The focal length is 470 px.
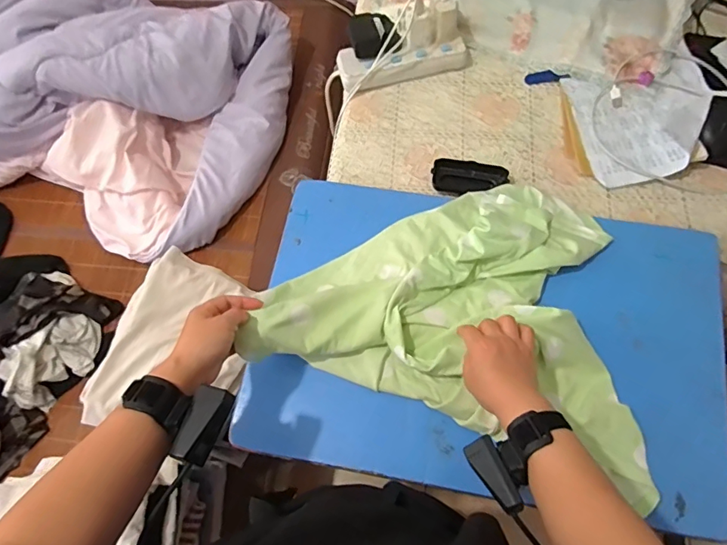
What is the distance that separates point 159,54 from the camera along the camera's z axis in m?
1.040

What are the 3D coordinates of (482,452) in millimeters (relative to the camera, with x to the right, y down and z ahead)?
(115, 175, 437)

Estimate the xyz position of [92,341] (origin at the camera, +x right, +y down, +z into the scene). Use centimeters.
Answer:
(-59.2, 15.5, 102.3)

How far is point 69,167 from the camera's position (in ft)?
3.486

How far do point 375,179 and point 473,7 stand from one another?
1.204ft

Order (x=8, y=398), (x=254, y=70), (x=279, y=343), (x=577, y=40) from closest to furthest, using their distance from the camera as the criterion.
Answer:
(x=279, y=343), (x=577, y=40), (x=8, y=398), (x=254, y=70)

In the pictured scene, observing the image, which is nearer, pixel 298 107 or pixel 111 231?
pixel 111 231

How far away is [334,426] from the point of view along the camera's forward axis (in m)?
0.579

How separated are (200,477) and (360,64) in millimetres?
742

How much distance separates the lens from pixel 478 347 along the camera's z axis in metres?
0.491

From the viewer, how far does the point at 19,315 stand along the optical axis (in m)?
0.977

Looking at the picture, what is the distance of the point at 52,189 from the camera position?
3.962 ft

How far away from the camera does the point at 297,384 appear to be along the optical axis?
0.603 metres

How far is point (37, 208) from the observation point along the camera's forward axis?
118.8 cm

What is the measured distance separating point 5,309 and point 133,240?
0.286 meters

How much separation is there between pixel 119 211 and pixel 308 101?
1.756 ft

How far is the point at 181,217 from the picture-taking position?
3.417ft

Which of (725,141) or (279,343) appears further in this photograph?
(725,141)

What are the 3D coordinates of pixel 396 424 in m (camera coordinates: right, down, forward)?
(0.042, 0.191, 0.572)

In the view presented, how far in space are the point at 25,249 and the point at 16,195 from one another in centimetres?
17.0

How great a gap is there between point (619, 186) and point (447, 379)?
410 mm

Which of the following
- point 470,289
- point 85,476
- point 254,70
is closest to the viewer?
point 85,476

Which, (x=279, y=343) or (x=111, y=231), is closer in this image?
(x=279, y=343)
